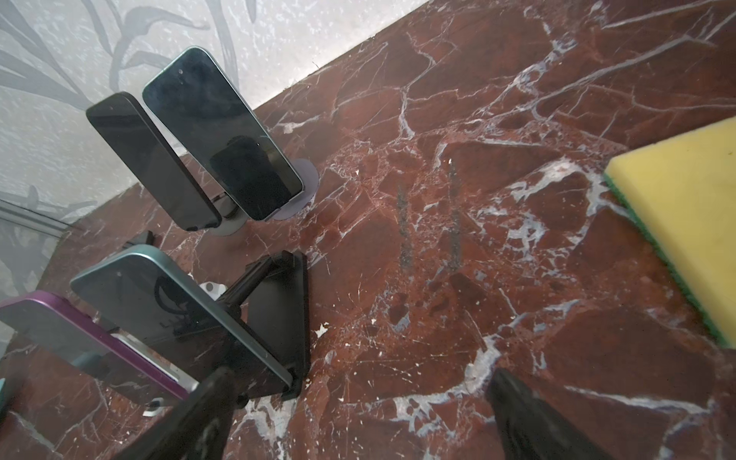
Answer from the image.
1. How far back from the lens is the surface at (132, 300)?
~0.155 meters
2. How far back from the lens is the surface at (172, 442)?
~0.064 meters
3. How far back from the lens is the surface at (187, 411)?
~0.072 meters
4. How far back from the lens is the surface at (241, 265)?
~0.320 meters
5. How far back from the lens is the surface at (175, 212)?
~0.317 meters
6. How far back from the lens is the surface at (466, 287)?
~0.203 meters
